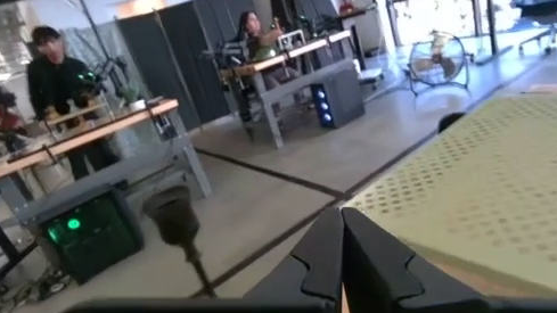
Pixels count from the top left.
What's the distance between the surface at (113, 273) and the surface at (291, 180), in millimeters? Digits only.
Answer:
1438
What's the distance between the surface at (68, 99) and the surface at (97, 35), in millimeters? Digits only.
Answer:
2274
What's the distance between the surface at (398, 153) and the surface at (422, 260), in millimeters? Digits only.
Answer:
2976
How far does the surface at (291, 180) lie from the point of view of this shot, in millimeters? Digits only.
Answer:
3063
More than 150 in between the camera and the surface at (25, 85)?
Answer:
No.
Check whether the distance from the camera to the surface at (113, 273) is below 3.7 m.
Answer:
Yes.
